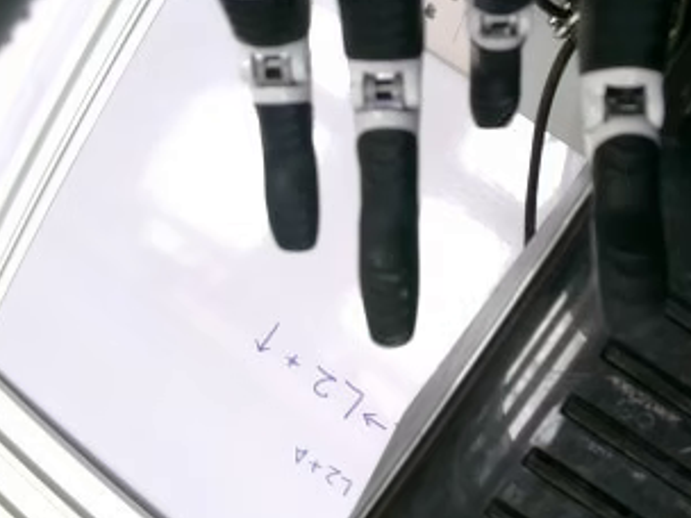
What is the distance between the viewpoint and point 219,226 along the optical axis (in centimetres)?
11.4

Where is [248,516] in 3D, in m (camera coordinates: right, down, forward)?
(-0.014, 0.037, 0.119)

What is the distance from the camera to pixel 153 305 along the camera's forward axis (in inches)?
4.68

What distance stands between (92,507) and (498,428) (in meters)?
0.10

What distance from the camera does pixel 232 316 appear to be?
0.379ft

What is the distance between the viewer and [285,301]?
0.371ft

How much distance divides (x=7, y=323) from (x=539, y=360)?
0.10 meters

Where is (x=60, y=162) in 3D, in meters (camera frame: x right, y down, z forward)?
(-0.041, -0.013, 0.120)

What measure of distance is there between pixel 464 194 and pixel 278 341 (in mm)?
33

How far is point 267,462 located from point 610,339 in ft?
0.26

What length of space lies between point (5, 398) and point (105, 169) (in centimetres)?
4.0

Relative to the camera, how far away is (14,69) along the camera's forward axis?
0.390ft

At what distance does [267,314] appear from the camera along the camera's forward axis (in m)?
0.11

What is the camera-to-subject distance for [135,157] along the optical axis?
0.382ft

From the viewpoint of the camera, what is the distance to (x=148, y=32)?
0.11 meters

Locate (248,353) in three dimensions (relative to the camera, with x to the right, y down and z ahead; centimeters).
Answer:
(-1.3, 1.3, 11.6)

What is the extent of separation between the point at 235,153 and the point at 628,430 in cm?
7.6

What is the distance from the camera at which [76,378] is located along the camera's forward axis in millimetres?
125
